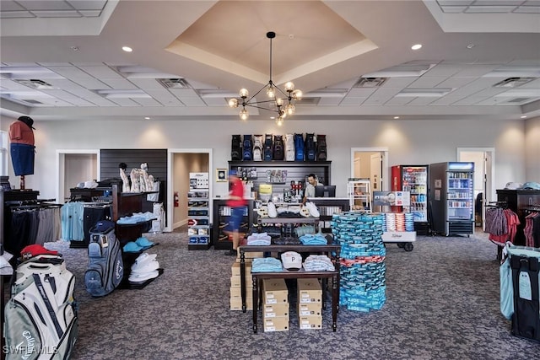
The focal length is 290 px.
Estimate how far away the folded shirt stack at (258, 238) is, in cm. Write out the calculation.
Opposite edges: (247, 239), (271, 239)
Physical span ≈ 27.2 cm
Apparent span = 271 − 247 = 24 px
Depth = focal length × physical span ÷ apparent span = 290 × 27.2 ÷ 24 = 328.7 cm
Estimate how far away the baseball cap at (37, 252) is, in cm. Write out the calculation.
Opposite edges: (20, 256), (57, 251)
Physical span ≈ 37.9 cm
Apparent span = √((57 − 20)² + (256 − 251)²) = 37 px
Depth = focal length × physical span ÷ apparent span = 290 × 37.9 ÷ 37 = 297.1 cm
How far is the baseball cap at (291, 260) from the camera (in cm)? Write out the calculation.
Opposite edges: (281, 260), (302, 260)
Physical span ≈ 22.1 cm
Apparent span = 302 − 281 = 21 px
Depth = focal length × physical span ÷ apparent span = 290 × 22.1 ÷ 21 = 305.2 cm
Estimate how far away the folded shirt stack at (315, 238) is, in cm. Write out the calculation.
Opposite edges: (299, 239), (326, 239)
Physical span ≈ 30.7 cm
Apparent span = 326 − 299 = 27 px
Depth = focal length × physical span ÷ apparent span = 290 × 30.7 ÷ 27 = 329.7 cm
